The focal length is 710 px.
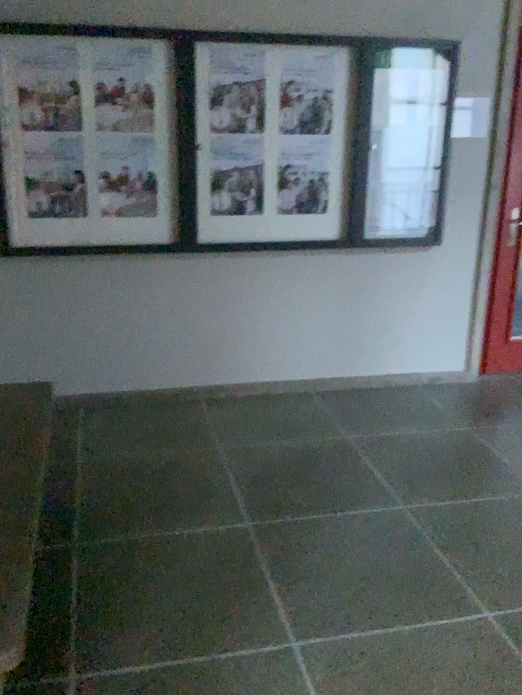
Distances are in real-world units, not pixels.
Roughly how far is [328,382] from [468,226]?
1.26 m

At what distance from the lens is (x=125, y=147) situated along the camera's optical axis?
3675 millimetres

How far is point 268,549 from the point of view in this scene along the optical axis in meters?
2.76

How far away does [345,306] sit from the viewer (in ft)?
14.0

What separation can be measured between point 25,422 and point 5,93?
1741 millimetres

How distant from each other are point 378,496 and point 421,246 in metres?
1.71

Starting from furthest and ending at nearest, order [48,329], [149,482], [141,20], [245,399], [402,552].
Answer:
[245,399]
[48,329]
[141,20]
[149,482]
[402,552]

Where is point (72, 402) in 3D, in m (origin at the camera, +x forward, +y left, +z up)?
(4.01, 1.06, -0.31)

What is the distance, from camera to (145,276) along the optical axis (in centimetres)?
393

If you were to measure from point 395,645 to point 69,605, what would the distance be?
107 cm

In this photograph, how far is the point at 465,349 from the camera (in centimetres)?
449

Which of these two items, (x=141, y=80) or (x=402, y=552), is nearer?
(x=402, y=552)

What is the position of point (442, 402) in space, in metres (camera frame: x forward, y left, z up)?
(4.19, -1.06, -0.32)

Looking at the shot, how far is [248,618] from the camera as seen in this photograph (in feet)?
7.82

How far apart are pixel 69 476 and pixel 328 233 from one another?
6.39ft

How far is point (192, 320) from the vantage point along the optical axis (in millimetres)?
4065

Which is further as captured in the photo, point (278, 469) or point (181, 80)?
point (181, 80)

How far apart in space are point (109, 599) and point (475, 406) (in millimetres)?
2494

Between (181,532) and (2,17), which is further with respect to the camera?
(2,17)

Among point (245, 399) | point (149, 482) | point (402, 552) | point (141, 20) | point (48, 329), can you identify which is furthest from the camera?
point (245, 399)

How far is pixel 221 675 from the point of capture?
215 cm

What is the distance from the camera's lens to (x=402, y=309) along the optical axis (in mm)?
4343

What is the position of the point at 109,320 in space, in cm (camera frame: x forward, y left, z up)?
(395, 84, 15)
